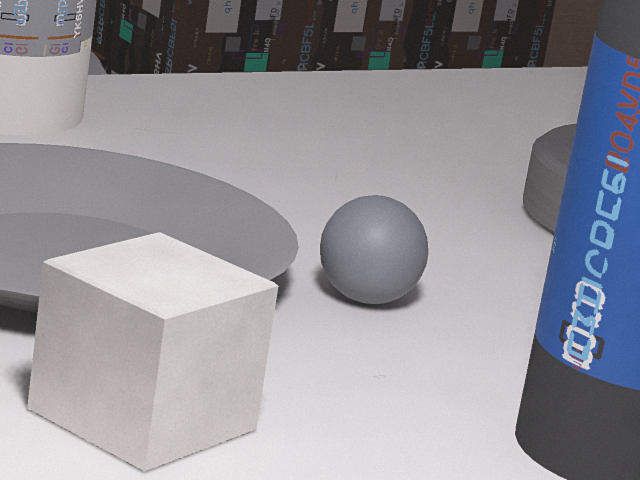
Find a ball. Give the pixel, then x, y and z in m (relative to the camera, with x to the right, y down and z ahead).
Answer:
[374,249], at (0.022, 0.004, 0.775)

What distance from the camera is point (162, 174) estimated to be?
86.0cm

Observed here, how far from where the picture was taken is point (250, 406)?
2.169 ft

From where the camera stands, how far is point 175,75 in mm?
1095

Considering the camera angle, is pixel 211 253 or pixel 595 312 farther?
pixel 211 253

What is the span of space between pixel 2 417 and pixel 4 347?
59 mm

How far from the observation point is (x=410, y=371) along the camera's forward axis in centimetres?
74.0

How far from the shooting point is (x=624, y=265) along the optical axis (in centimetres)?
64.1

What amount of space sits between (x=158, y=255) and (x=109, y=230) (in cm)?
17.2

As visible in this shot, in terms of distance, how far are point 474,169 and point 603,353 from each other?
0.364 meters

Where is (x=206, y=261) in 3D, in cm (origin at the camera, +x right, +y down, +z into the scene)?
(-3.9, 0.7, 65.9)

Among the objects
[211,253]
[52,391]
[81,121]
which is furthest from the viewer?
[81,121]

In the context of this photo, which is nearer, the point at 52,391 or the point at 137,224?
the point at 52,391

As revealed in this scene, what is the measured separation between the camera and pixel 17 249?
78.8 centimetres

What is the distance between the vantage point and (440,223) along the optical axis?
3.003 feet

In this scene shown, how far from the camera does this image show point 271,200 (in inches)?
35.82

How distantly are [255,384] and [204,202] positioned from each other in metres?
0.198

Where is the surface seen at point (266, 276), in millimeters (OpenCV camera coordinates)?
(-21, 14, 750)
